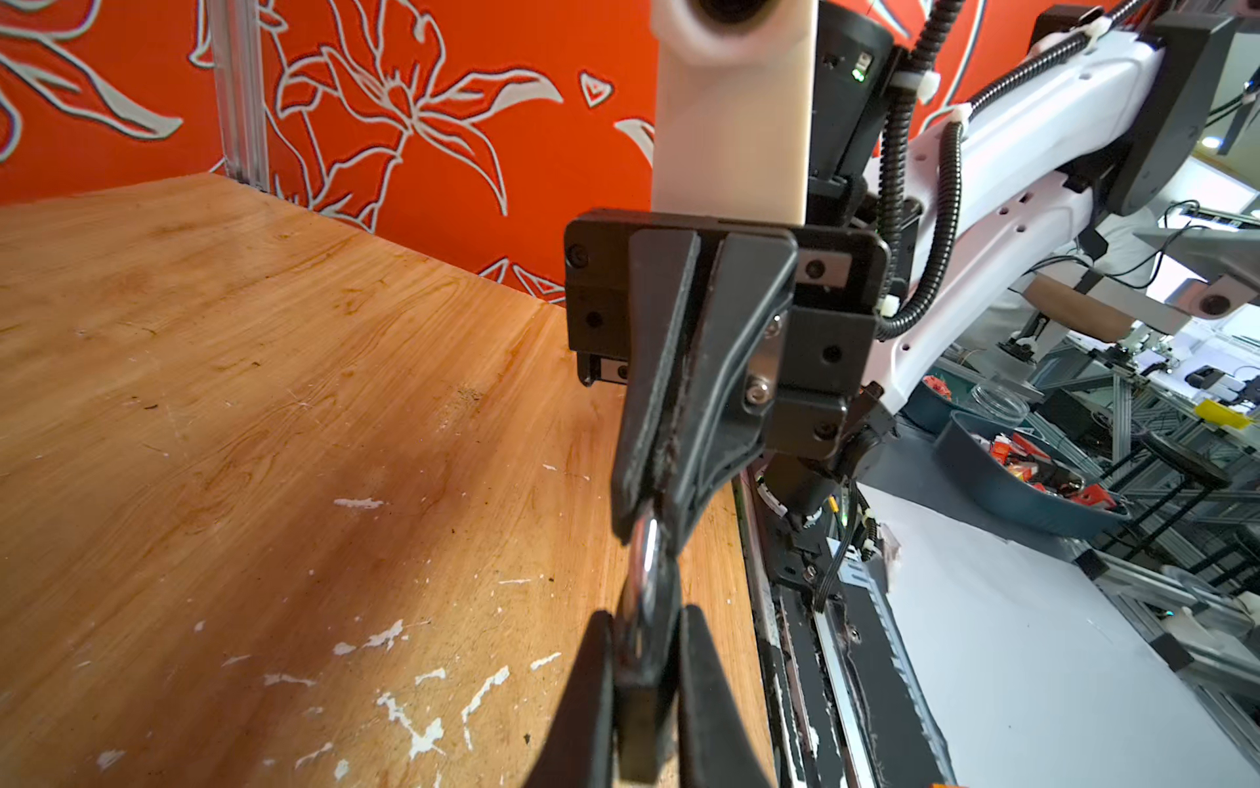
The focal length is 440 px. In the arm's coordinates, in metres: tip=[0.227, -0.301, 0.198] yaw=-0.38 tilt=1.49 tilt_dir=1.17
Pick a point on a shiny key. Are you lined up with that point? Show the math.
Shiny key: pixel (644, 552)
Where the gripper would land if lowered vertically: (636, 634)
Error right in the image ≈ -0.008 m
Error up in the image ≈ -0.002 m
Image right, in the arm's axes = (cos(yaw), sin(yaw)) = (cos(-0.38), sin(-0.38)) = (0.929, -0.371)
Image up, in the arm's axes = (-sin(yaw), cos(yaw)) = (0.371, 0.929)
Move = error right × image right + error up × image up = -0.008 × (0.929, -0.371) + (-0.002) × (0.371, 0.929) = (-0.008, 0.001) m
Target = tip + move = (0.227, -0.301) + (-0.008, 0.001) = (0.219, -0.300) m
Distance to move = √((-0.008)² + 0.001²) = 0.008 m
Lined up (within 0.02 m)? 0.008 < 0.02, so yes
